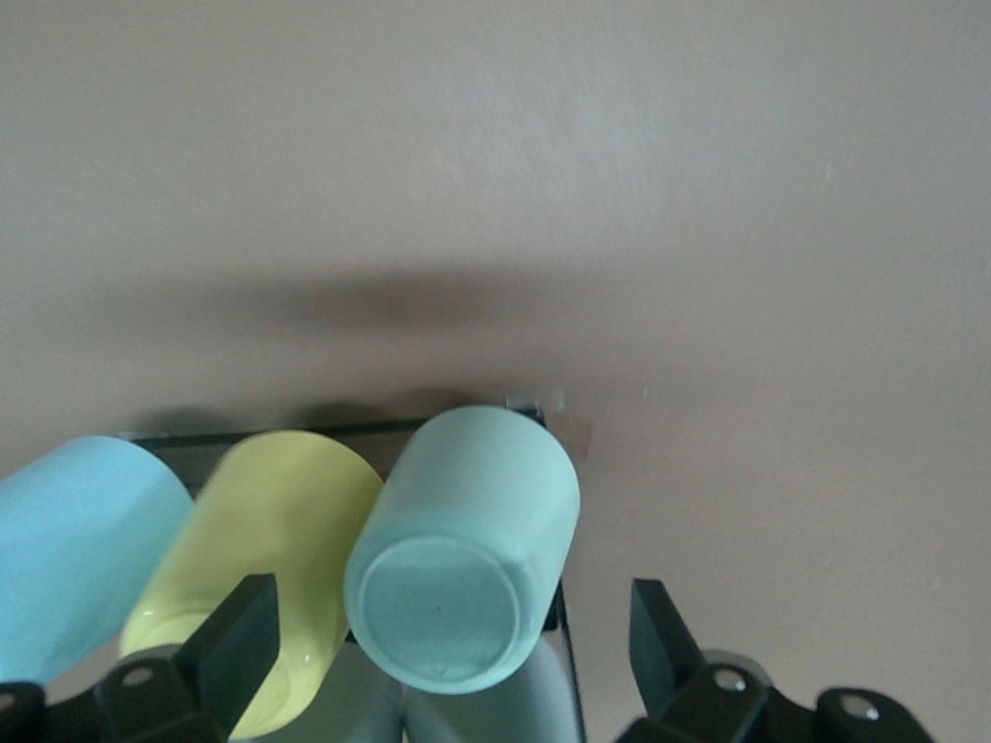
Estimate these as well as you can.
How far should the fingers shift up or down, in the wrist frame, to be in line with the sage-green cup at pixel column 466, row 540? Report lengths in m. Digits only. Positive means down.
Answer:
-0.014
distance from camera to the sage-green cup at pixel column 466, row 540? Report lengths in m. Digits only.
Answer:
0.163
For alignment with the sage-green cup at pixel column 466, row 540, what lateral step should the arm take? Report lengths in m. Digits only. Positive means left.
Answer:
-0.002
